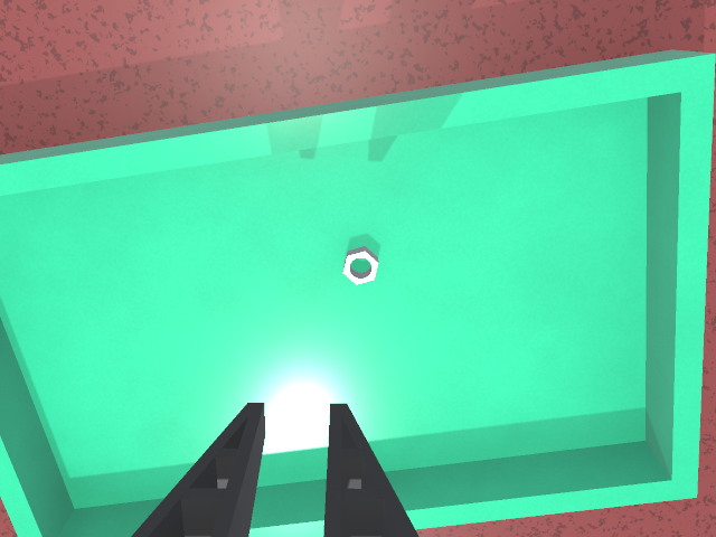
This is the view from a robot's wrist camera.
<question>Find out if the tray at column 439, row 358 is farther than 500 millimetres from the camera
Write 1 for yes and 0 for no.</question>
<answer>0</answer>
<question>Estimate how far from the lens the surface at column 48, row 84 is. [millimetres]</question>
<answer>182 millimetres</answer>
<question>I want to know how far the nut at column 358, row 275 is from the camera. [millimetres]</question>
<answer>196 millimetres</answer>
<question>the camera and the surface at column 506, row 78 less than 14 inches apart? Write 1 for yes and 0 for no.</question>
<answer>1</answer>
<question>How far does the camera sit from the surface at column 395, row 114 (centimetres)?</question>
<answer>16.1 centimetres</answer>
